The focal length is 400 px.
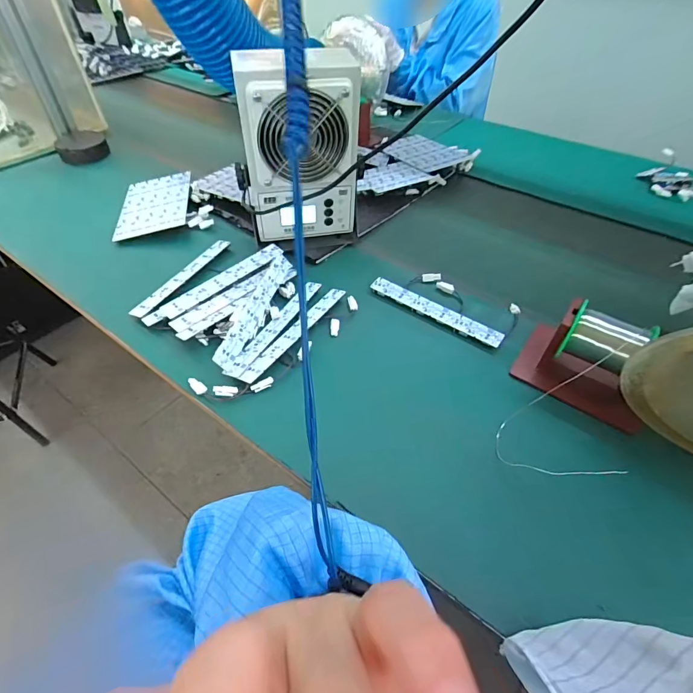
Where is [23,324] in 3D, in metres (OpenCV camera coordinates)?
(-1.229, -0.084, 1.524)

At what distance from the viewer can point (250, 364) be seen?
47.2cm

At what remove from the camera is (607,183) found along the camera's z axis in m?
0.896

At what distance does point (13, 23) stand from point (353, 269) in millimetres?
820

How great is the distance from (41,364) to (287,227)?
1350 mm

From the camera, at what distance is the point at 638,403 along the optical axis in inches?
15.70

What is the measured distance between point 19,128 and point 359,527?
1214mm

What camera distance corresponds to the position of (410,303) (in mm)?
552

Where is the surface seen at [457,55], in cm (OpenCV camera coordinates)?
(33.1, -86.4, 119.0)

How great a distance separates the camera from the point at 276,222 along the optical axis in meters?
0.612

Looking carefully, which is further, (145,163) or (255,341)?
(145,163)

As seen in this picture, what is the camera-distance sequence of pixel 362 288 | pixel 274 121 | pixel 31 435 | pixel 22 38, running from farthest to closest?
pixel 31 435 > pixel 22 38 > pixel 362 288 > pixel 274 121

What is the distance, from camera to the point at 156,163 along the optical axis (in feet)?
2.986

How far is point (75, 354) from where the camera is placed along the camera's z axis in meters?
1.491

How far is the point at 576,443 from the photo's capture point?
0.421 m

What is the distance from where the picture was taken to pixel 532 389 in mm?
452

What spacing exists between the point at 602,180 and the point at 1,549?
70.04 inches

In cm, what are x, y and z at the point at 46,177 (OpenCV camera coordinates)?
(-63.1, -35.6, 84.2)

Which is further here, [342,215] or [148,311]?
[342,215]

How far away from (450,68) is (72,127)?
1034 millimetres

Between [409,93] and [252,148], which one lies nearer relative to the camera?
[252,148]

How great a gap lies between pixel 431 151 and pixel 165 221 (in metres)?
0.574

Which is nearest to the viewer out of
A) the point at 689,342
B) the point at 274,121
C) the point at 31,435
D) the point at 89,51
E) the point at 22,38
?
the point at 689,342
